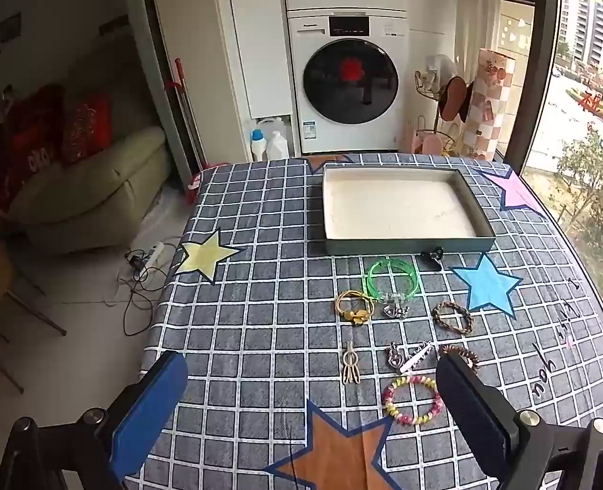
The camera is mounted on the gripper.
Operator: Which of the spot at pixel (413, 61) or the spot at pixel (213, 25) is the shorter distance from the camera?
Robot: The spot at pixel (213, 25).
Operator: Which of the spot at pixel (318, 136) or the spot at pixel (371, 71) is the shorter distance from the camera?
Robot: The spot at pixel (371, 71).
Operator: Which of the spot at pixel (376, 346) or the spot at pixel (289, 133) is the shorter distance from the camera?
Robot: The spot at pixel (376, 346).
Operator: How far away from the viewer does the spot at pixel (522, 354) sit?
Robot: ~0.31 meters.
